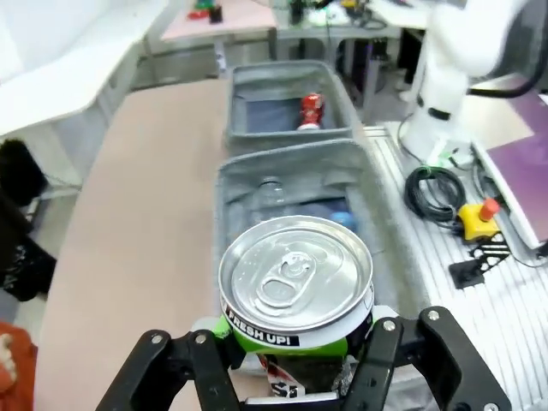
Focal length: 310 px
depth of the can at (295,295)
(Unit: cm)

10.5 cm

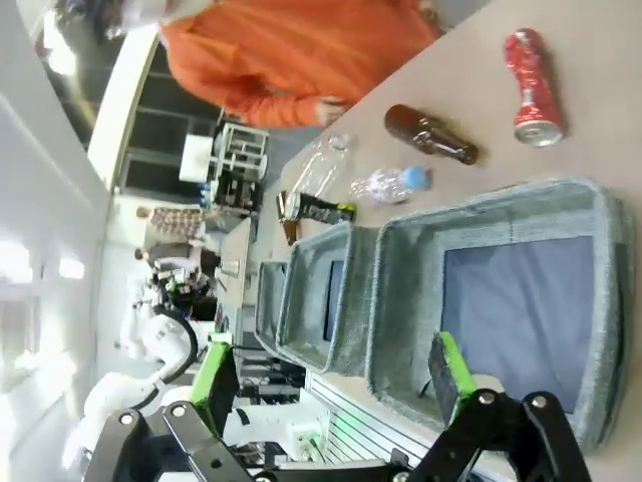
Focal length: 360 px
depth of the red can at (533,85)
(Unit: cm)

29.4 cm

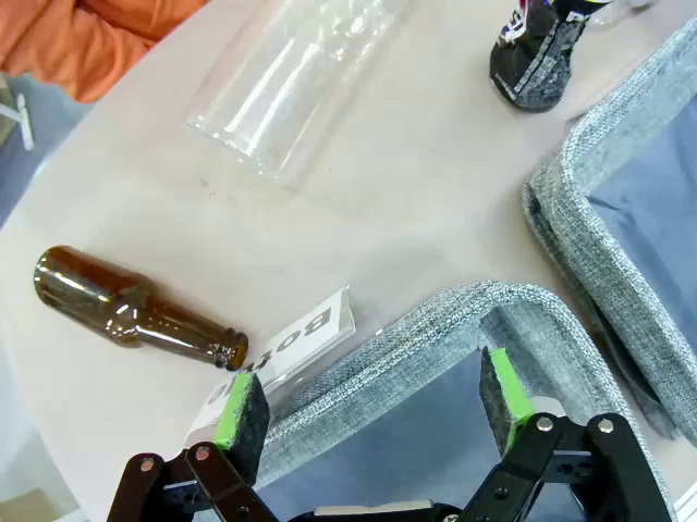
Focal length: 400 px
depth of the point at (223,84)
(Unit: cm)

28.3 cm

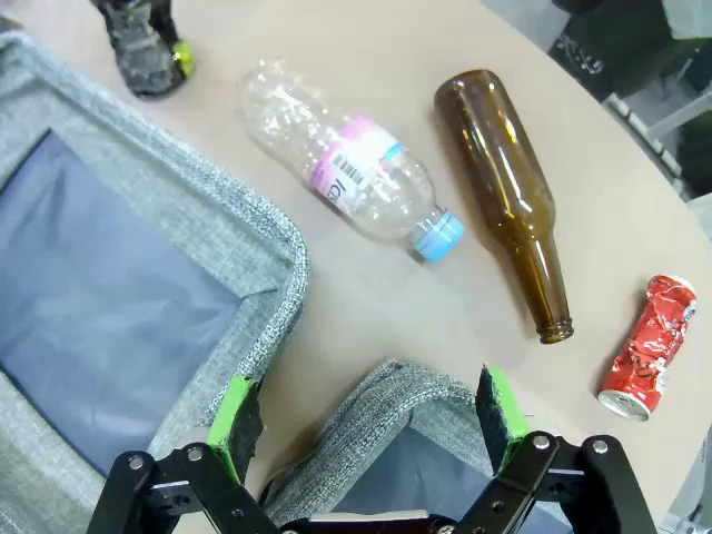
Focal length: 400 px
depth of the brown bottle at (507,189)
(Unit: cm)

24.4 cm

